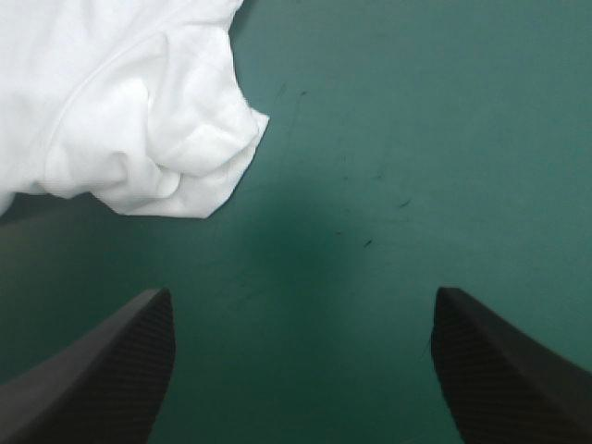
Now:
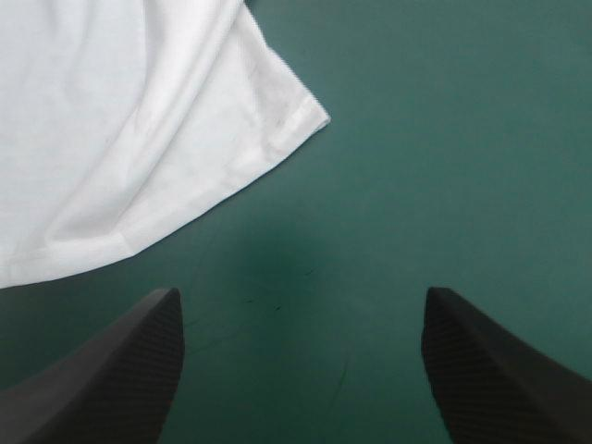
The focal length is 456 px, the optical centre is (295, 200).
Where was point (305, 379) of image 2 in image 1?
[404, 316]
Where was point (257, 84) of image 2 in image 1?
out of view
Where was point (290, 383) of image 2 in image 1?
[388, 320]
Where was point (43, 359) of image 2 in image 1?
[124, 285]
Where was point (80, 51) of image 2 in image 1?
out of view
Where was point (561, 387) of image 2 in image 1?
on the gripper
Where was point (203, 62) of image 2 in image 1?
out of view
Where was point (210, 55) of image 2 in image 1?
out of view
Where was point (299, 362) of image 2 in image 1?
[397, 297]
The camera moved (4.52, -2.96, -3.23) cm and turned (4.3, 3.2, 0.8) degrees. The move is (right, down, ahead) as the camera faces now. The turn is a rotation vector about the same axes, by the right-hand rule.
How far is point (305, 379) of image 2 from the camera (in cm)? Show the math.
Same point in image 1: (404, 316)
Lens distortion: small
Without the rotation = (404, 316) rotated by (-4.3, -3.2, -0.8) degrees = (381, 350)
Disparity in x = 381 - 305 = 76 px
Pixels from centre = 381 - 295 = 86 px
Depth = (focal length * move right - pixels from centre * move ahead) / disparity = (456 * 4.52 - 86 * (-3.23)) / 76 = (2061.12 - (-277.78)) / 76 = 2338.9 / 76 = 30.8 cm
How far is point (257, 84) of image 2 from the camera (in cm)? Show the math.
Same point in image 1: out of view, so can't triangulate
Estimated depth ≈ 31.7 cm
